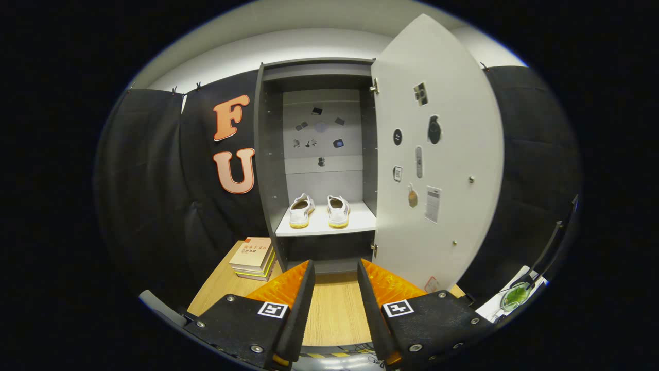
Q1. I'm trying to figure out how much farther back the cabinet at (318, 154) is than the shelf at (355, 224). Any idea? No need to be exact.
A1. Around 18 cm

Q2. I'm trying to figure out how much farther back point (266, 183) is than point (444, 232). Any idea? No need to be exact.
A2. Around 26 cm

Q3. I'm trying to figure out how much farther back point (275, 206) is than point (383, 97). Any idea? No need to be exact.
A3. Around 18 cm

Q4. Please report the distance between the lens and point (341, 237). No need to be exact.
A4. Around 77 cm

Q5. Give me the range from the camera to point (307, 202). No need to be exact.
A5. Around 61 cm

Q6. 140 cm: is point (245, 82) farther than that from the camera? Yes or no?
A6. No

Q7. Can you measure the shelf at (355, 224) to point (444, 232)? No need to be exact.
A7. Around 35 cm

